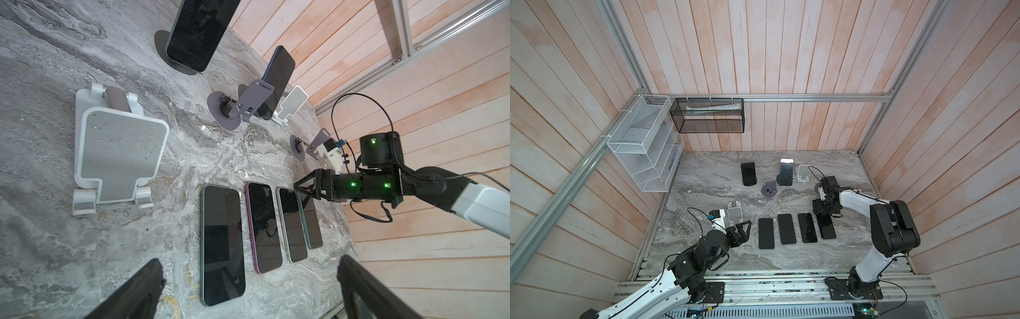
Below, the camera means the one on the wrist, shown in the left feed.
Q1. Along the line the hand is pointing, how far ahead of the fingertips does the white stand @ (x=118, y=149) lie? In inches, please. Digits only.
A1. 3.5

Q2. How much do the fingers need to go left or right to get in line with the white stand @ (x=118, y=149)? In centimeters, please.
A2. left: 11.6

